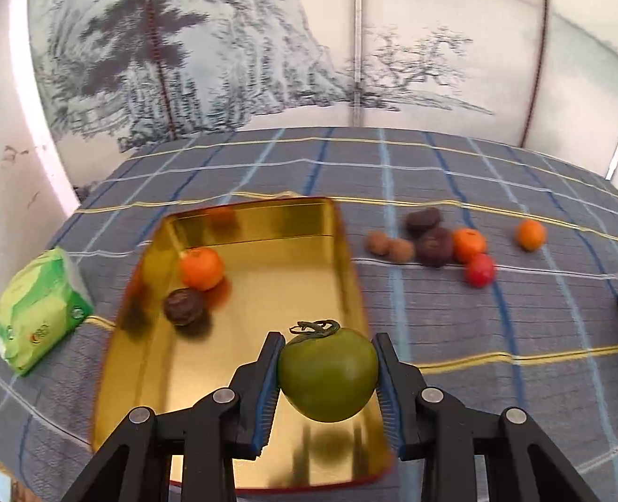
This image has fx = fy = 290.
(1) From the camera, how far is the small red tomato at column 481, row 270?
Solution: about 22.6 cm
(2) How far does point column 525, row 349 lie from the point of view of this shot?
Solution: about 18.4 cm
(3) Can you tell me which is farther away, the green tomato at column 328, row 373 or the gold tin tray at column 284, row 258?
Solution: the gold tin tray
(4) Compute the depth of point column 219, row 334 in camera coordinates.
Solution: about 22.3 cm
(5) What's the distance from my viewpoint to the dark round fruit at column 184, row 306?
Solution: about 21.5 cm
